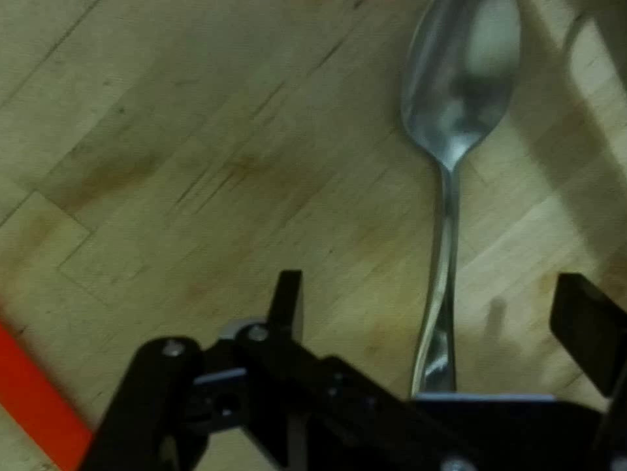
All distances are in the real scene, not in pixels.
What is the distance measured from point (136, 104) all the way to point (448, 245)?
0.423 feet

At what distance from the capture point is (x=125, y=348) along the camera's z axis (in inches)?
7.84

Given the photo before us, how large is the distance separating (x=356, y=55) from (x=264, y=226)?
0.232 feet

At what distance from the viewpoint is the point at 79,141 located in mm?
167

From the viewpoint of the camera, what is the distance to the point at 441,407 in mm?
91

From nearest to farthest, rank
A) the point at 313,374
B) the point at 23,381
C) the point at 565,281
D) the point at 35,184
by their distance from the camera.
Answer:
the point at 313,374, the point at 565,281, the point at 35,184, the point at 23,381

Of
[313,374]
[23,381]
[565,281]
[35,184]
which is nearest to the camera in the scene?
[313,374]

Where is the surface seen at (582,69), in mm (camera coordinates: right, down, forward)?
(102, -63, 178)

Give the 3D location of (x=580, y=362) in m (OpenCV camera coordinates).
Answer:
(0.080, 0.038, 0.139)

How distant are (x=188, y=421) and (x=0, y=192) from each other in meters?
0.115

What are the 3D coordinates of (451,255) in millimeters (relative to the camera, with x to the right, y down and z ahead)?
(58, 8, 199)

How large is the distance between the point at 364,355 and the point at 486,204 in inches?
3.35

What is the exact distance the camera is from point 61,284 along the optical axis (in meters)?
0.185

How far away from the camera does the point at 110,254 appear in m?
0.183

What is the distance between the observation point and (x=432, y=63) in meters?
0.161

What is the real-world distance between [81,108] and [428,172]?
12.5cm

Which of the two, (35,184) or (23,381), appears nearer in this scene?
(35,184)

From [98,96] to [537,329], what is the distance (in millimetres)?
208

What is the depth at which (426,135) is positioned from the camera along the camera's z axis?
0.563 ft

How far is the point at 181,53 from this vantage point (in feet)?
0.525

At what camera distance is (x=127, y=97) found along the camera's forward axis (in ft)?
0.535

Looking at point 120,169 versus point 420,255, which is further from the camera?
point 420,255
